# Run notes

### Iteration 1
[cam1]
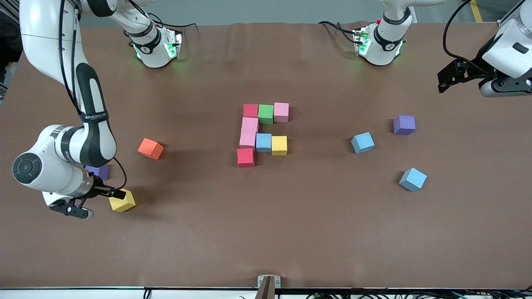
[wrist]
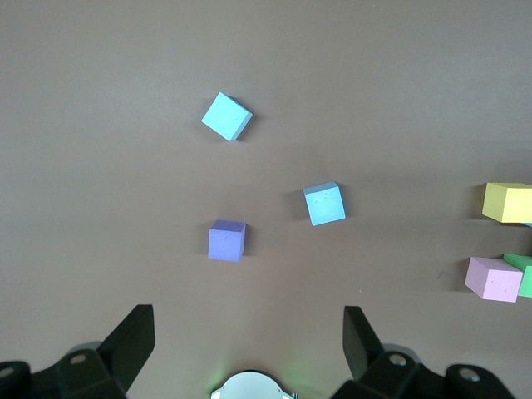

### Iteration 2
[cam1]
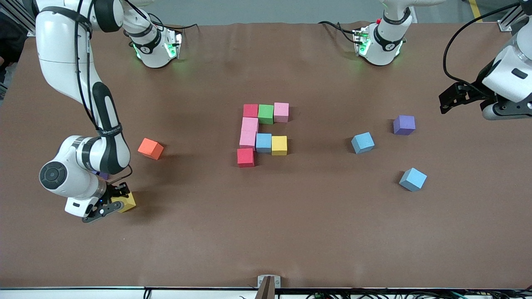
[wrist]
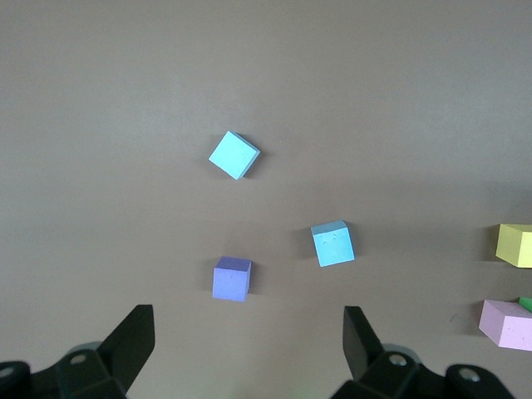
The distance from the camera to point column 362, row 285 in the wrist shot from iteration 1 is 66.4 cm.
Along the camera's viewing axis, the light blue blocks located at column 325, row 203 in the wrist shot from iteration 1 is 57.0 cm out.
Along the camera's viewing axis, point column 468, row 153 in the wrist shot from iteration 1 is 59.3 cm out.
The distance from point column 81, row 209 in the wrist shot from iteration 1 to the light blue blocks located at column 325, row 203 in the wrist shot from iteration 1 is 49.9 cm.
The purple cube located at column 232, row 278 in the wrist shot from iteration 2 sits 58.2 cm from the camera.
